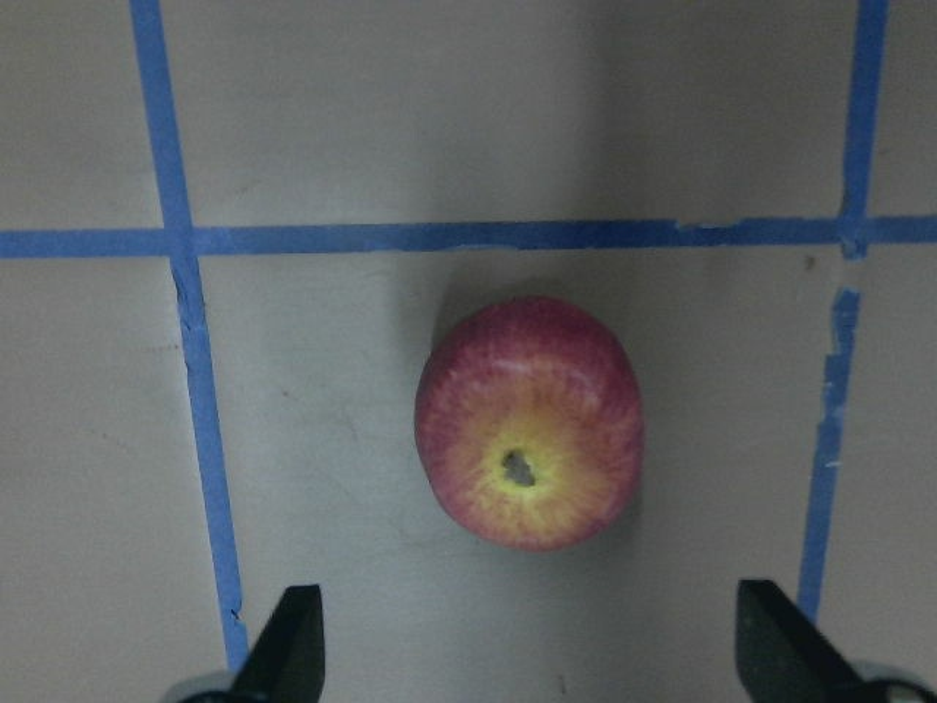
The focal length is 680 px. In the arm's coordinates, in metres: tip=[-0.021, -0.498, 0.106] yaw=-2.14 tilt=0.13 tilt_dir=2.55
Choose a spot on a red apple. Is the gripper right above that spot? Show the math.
Red apple: pixel (530, 422)
Spot straight below the gripper: (515, 513)
Gap right in the image ≈ 0.005 m
Gap up in the image ≈ 0.028 m
Image right, in the arm's axes = (cos(yaw), sin(yaw)) = (cos(-2.14), sin(-2.14)) = (-0.539, -0.842)
Image up, in the arm's axes = (-sin(yaw), cos(yaw)) = (0.842, -0.539)
Move = gap right × image right + gap up × image up = 0.005 × (-0.539, -0.842) + 0.028 × (0.842, -0.539) = (0.021, -0.019) m
Goal = tip + move = (-0.021, -0.498) + (0.021, -0.019) = (0.000, -0.517) m
Distance to move = √(0.021² + (-0.019)²) = 0.028 m
Lined up (within 0.02 m)? 0.028 ≥ 0.02, so no
